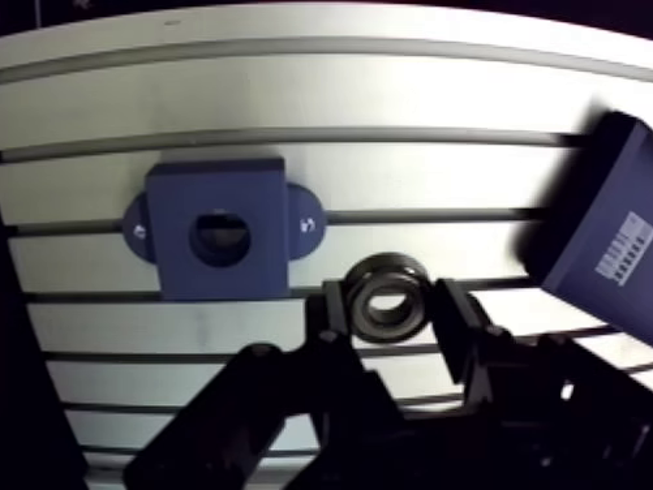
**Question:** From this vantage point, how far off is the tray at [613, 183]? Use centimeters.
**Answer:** 26.7

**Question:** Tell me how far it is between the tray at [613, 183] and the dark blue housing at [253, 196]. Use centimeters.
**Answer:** 21.3

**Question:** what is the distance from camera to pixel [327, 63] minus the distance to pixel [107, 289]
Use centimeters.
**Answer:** -4.4

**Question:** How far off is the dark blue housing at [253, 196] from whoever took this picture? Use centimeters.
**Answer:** 26.1

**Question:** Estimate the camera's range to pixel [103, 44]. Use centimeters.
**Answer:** 24.0

